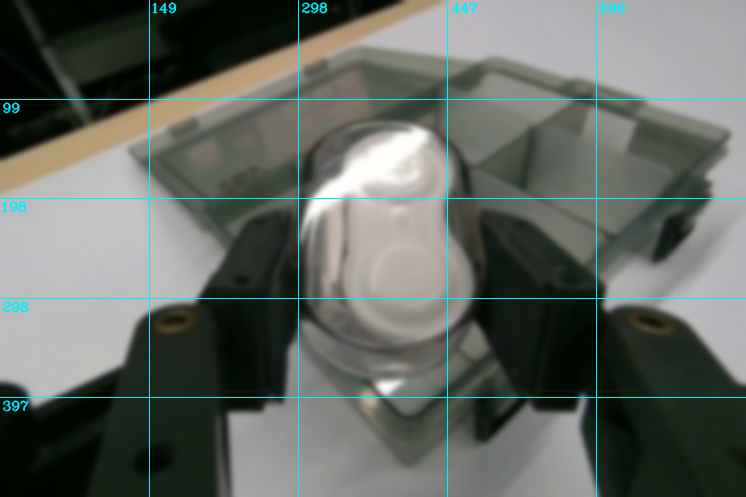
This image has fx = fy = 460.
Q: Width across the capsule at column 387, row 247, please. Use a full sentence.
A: The capsule at column 387, row 247 has a width of 3.8cm.
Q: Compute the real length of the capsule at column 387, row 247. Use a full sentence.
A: The maximum extent of the capsule at column 387, row 247 is roughly 5.6cm.
